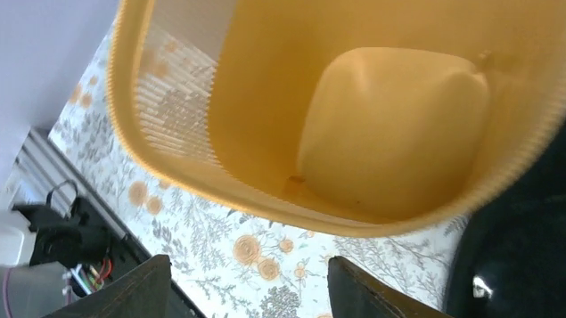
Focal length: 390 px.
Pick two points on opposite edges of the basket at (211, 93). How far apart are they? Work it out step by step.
True size ≈ 22.9 cm
Edges: (110, 116), (563, 116)
Apparent size = 563 − 110 = 453 px
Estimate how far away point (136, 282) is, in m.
0.11
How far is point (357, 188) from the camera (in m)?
0.47
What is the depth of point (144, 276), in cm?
11.6
